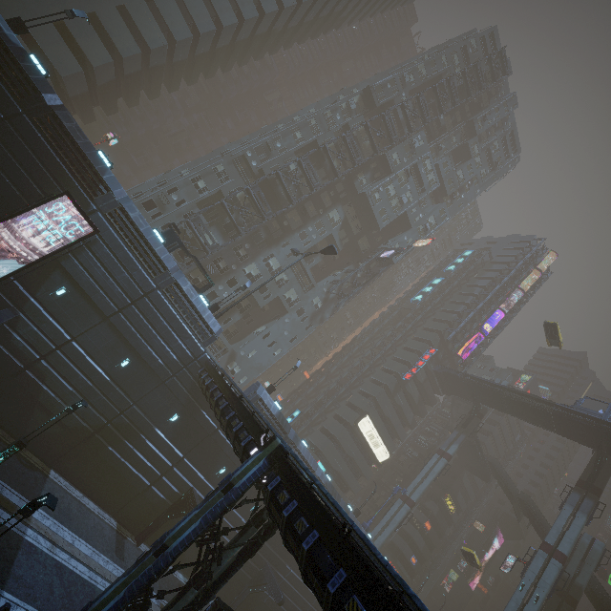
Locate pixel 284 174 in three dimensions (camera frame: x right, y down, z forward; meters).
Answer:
(-2.65, -16.21, 37.72)

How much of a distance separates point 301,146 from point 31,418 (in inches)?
1555

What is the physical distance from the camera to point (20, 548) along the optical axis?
14453mm

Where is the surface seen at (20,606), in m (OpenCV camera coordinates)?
(-11.88, 12.56, 12.73)

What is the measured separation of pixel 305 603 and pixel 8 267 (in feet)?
133

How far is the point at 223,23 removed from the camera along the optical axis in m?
34.5

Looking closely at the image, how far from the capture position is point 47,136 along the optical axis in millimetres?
18719

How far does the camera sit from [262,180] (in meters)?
38.9

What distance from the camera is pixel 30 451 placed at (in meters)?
19.4

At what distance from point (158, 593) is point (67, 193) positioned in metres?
20.8

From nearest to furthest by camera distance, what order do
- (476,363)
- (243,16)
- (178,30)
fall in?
(178,30) → (243,16) → (476,363)

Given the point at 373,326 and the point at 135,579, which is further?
the point at 373,326

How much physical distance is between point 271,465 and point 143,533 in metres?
18.6

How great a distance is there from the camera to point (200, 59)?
38.7 metres

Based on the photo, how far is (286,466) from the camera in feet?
37.6

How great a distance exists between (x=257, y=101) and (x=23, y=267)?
219 feet

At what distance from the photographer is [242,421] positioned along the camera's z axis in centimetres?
1625

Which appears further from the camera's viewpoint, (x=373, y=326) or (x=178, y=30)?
(x=373, y=326)

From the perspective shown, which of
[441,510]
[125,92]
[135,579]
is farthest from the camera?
[441,510]

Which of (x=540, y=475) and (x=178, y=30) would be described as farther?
(x=540, y=475)

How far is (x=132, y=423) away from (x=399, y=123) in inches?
2131

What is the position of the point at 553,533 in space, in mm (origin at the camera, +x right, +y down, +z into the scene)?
(27775, 25527, 34250)

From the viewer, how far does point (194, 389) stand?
23.8 metres
